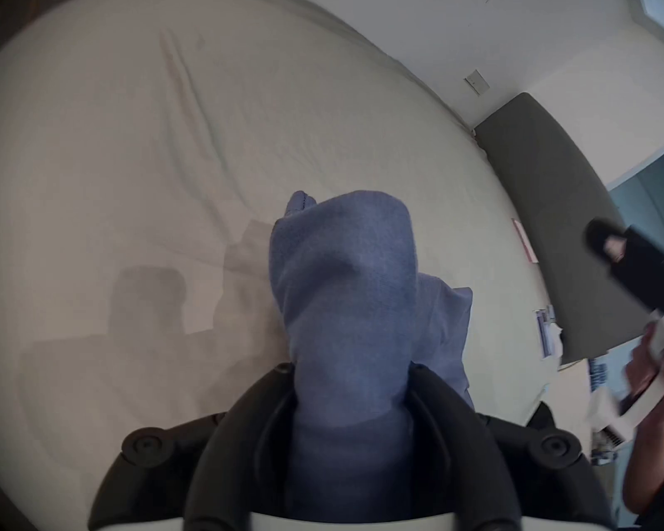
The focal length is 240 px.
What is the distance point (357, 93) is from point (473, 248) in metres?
0.384

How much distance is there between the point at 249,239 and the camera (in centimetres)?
16.8

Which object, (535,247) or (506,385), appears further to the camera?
(535,247)

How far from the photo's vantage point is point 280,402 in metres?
0.073

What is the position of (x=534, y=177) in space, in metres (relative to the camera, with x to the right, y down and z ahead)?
(1.047, -0.452, 0.867)

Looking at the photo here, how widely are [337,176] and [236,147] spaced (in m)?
0.112

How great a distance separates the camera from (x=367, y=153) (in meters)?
0.304

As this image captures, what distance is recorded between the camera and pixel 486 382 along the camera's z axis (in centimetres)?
26.9

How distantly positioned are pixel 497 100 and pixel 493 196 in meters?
0.966

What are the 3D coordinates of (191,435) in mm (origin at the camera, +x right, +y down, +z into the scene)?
(-47, 55, 56)

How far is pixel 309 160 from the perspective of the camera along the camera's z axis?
23.4cm

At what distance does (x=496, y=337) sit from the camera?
1.081ft

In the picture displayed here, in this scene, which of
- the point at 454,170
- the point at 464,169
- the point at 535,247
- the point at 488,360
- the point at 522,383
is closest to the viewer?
the point at 488,360

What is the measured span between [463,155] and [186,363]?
0.907 meters

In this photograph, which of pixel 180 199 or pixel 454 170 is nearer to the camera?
pixel 180 199

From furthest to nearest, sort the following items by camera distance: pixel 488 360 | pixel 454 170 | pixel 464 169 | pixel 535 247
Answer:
pixel 535 247
pixel 464 169
pixel 454 170
pixel 488 360

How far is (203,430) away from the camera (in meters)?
0.060

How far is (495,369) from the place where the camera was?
29.6 cm

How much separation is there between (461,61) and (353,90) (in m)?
1.102

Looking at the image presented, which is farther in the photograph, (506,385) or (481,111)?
(481,111)

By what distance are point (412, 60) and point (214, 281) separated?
54.96 inches

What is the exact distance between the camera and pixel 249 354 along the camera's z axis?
0.452 feet

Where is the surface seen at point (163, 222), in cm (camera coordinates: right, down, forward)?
(-11.5, -2.8, 13.5)
